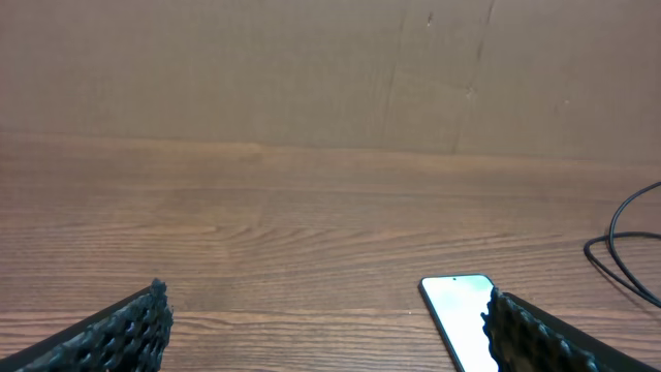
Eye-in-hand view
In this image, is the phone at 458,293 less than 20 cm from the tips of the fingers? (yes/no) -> no
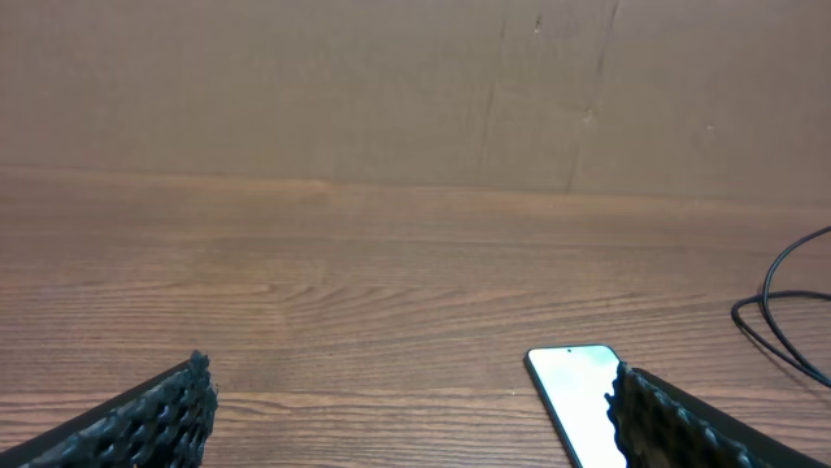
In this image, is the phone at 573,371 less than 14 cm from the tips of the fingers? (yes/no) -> no
